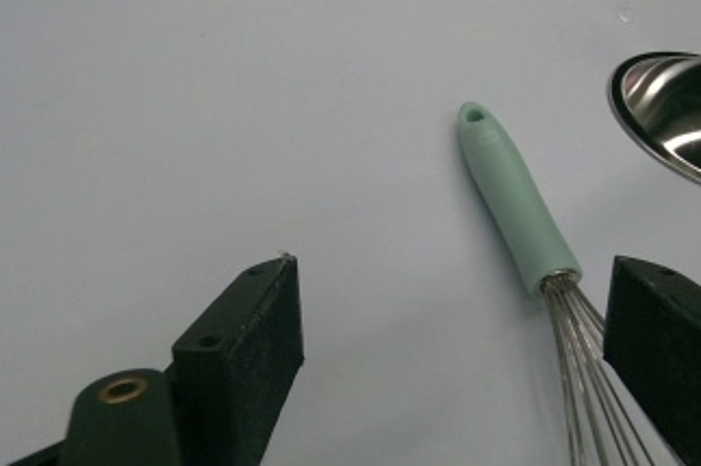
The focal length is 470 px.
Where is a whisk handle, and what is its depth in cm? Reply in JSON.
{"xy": [543, 254], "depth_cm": 18.7}
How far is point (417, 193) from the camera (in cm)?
23.3
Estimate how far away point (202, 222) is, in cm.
20.9
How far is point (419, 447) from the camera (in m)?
0.163
